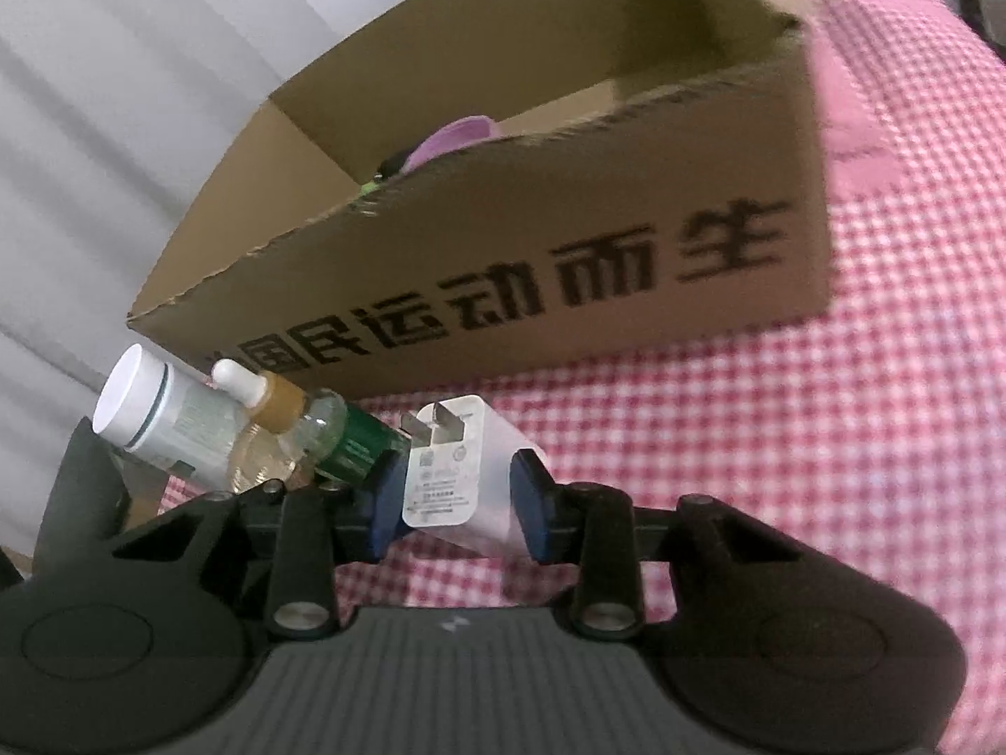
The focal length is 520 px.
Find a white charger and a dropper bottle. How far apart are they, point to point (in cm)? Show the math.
White charger: at (456, 482), depth ≈ 13.1 cm
Dropper bottle: at (317, 426), depth ≈ 19.2 cm
Difference in the image plane ≈ 5.3 cm
Depth difference = 19.2 − 13.1 = 6.1 cm
Distance = √(difference in the image plane² + depth difference²) = √(5.3² + 6.1²) = 8.1 cm
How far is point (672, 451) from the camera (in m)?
0.169
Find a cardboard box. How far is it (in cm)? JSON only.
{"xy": [647, 202], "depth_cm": 12.8}
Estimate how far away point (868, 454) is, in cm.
12.6
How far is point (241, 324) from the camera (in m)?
0.221
